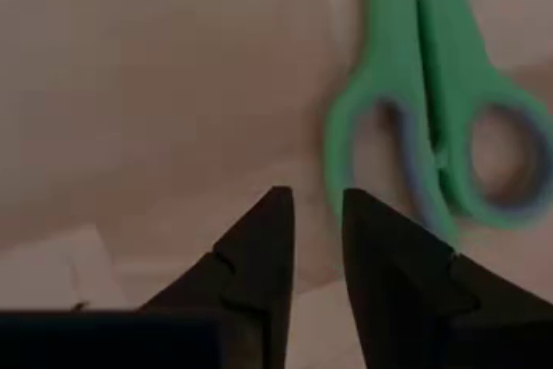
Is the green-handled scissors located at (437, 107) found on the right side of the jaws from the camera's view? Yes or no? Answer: yes
